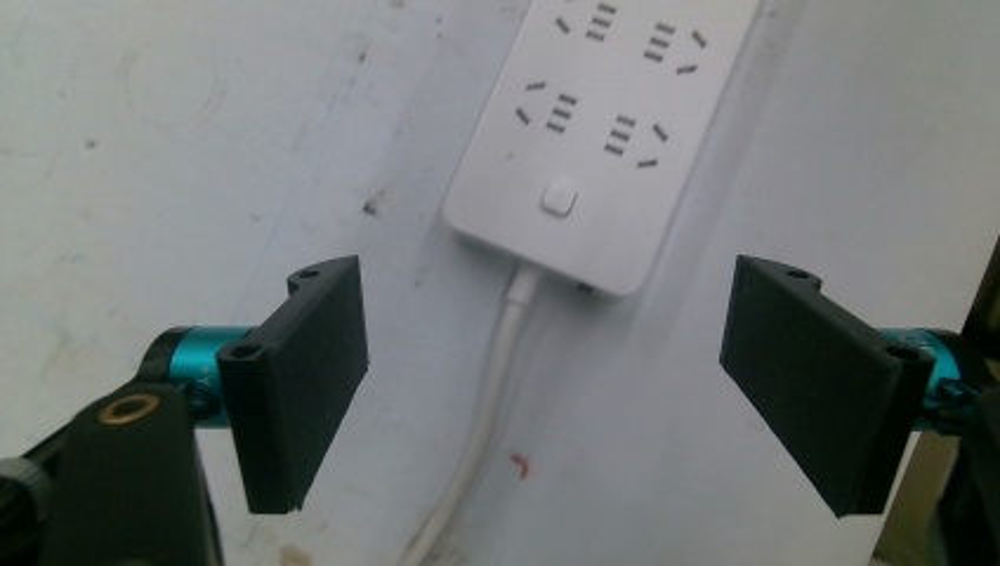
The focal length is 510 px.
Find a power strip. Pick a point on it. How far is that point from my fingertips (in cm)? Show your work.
Where the fingertips would meet: at (546, 312), depth ~ 11.2 cm
Power strip: at (571, 175), depth ~ 20.5 cm
Ahead = object depth - fingertip depth = 20.5 - 11.2 = 9.3 cm
Right of the fingertips ~ 1.9 cm
Down from the fingertips ~ -4.9 cm
Total distance = sqrt(ahead**2 + right**2 + down**2) = sqrt(9.3**2 + 1.9**2 + (-4.9)**2) = 10.7 cm
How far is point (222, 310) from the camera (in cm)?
24.6
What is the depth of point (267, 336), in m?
0.075
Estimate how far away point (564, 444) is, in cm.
22.4
